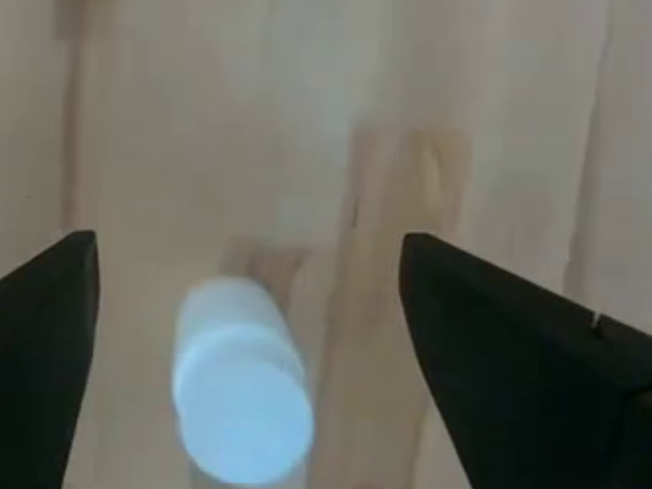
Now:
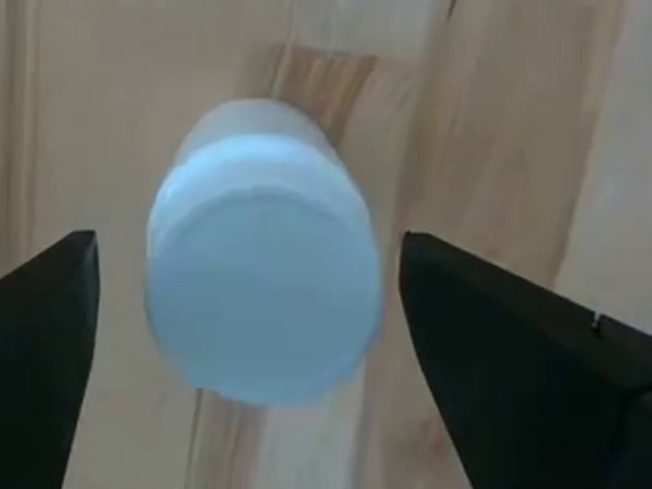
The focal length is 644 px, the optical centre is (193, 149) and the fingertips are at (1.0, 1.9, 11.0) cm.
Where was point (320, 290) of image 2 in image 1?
[277, 422]
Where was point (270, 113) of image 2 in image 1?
[240, 292]
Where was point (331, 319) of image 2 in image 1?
[284, 439]
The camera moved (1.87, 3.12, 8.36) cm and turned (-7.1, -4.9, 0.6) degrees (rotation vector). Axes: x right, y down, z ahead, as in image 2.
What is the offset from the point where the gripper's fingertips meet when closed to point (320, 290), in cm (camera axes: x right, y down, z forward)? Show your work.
Match in image 1: (277, 422)
Lens distortion: small
Corrected for the turn = (277, 422) rotated by (7.1, 4.9, -0.6) degrees = (331, 334)
Shift in y = 334 - 290 = 44 px
Pixels from centre = 334 - 149 = 185 px
Depth = (focal length * move down - pixels from centre * move ahead) / shift = (644 * 3.12 - 185 * 8.36) / 44 = (2009.28 - 1546.6) / 44 = 462.68 / 44 = 10.5 cm
Right of the camera = (x - centre x) * depth / focal length = (320 - 193) * 10.5 / 644 = 2.1 cm
Down from the camera = (y - centre y) * depth / focal length = (290 - 149) * 10.5 / 644 = 2.3 cm
From the fingertips = (right, down, depth) - fingertips = (2.1, 2.3, 10.5) - (1.0, 1.9, 11.0) = (1.1, 0.4, -0.5) cm
Is that point where the fingertips would close? yes
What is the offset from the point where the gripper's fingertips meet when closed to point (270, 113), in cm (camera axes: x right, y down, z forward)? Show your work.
Match in image 1: (240, 292)
Lens distortion: small
Corrected for the turn = (240, 292) rotated by (7.1, 4.9, -0.6) degrees = (296, 210)
Shift in y = 210 - 113 = 97 px
Pixels from centre = 210 - 149 = 61 px
Depth = (focal length * move down - pixels from centre * move ahead) / shift = (644 * 3.12 - 61 * 8.36) / 97 = (2009.28 - 509.96) / 97 = 1499.32 / 97 = 15.5 cm
Right of the camera = (x - centre x) * depth / focal length = (270 - 193) * 15.5 / 644 = 1.9 cm
Down from the camera = (y - centre y) * depth / focal length = (113 - 149) * 15.5 / 644 = -0.9 cm
From the fingertips = (right, down, depth) - fingertips = (1.9, -0.9, 15.5) - (1.0, 1.9, 11.0) = (0.9, -2.8, 4.5) cm
Is that point where the fingertips would close? no
